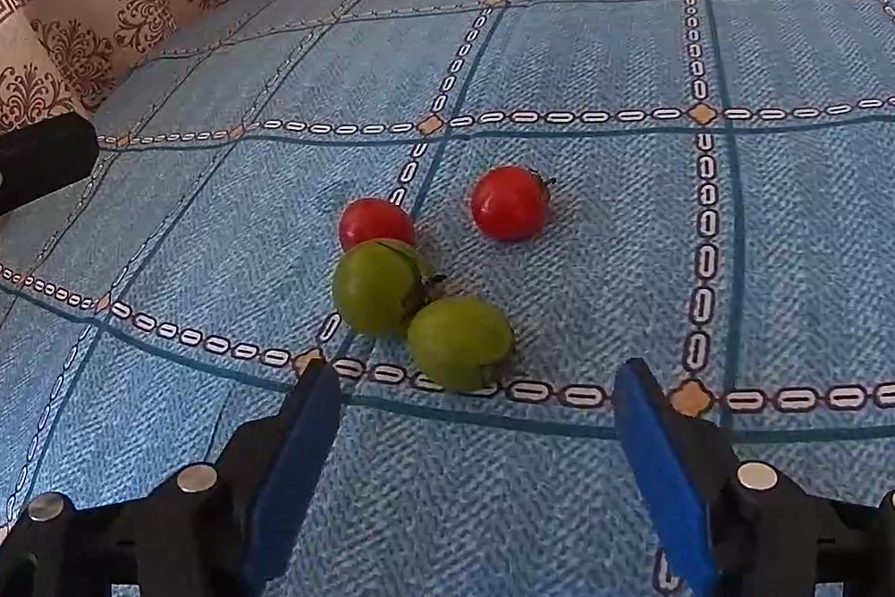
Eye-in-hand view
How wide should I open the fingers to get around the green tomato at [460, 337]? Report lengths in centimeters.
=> 2.9 cm.
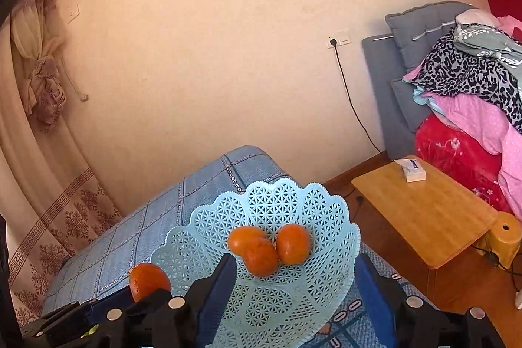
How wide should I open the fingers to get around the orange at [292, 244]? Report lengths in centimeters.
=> 3.3 cm.
